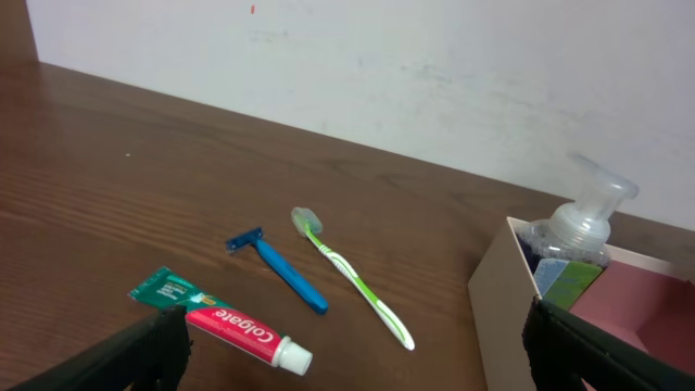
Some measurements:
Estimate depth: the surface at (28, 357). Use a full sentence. The depth at the surface at (28, 357) is 22.2 centimetres.
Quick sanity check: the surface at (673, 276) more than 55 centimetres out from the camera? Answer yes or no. No.
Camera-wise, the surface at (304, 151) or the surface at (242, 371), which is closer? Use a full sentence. Between the surface at (304, 151) and the surface at (242, 371), the lens is nearest to the surface at (242, 371).
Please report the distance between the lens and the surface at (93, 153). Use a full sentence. The surface at (93, 153) has a depth from the camera of 42.2 centimetres.
